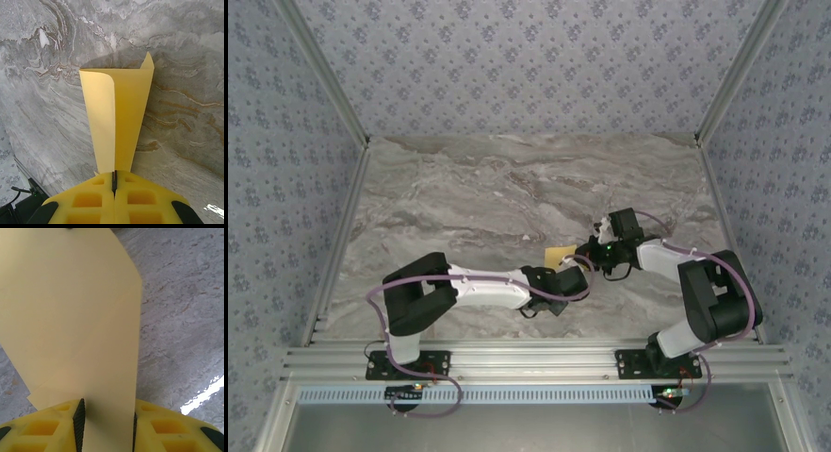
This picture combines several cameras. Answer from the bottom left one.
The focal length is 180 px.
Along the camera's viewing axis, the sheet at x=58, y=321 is 4.2 in out.
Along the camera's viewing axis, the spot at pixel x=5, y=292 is 4.3 in out.
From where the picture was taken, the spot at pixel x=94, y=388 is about 4.1 in away.
